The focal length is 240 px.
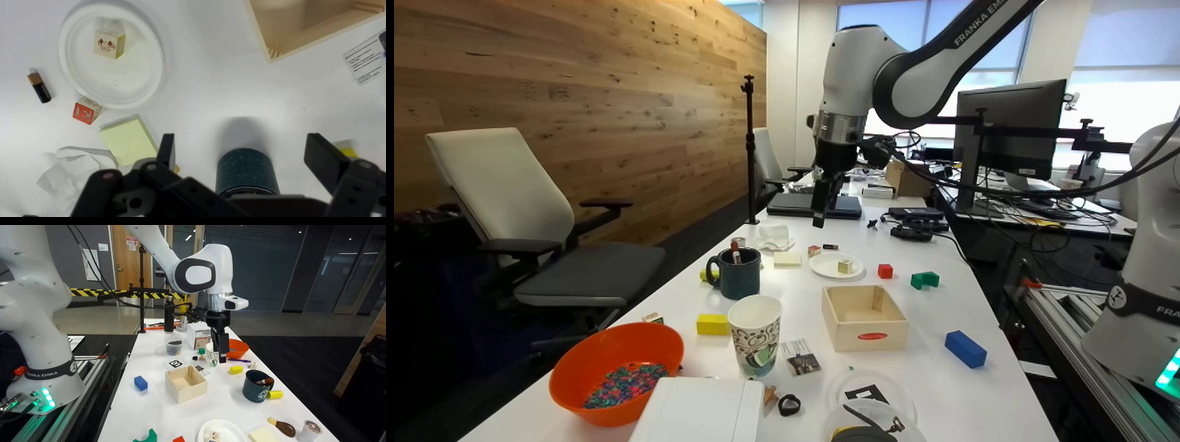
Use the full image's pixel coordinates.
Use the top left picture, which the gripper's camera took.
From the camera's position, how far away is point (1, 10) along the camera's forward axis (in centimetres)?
34.4

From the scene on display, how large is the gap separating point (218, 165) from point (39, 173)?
355 mm

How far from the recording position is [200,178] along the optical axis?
441 mm

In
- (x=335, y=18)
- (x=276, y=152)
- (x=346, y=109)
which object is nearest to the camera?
(x=335, y=18)

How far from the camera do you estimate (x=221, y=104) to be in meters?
0.37

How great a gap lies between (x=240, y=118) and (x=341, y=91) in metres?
0.14

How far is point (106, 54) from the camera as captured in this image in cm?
32.3

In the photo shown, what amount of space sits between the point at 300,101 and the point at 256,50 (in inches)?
3.92

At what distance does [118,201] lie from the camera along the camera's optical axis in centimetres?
9.6

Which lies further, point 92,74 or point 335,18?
point 92,74

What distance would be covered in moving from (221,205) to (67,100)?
15.25 inches

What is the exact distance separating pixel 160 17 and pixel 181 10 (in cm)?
2.9

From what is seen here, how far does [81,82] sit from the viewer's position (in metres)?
0.37

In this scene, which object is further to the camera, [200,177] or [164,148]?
[200,177]

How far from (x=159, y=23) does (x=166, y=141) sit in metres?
0.23

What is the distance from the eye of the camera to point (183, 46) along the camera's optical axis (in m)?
0.33

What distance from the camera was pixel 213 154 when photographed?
1.351 ft

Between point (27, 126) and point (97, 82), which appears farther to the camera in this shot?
point (27, 126)

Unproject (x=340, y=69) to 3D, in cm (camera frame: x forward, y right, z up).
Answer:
(32.1, 19.5, 5.1)

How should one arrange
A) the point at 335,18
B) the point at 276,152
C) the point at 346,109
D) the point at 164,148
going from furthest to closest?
the point at 276,152 → the point at 346,109 → the point at 335,18 → the point at 164,148

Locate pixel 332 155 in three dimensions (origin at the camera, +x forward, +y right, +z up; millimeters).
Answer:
(120, 69, -23)

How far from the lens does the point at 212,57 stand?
0.34 metres

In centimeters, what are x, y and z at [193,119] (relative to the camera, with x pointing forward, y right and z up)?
(38.5, 0.1, -1.8)
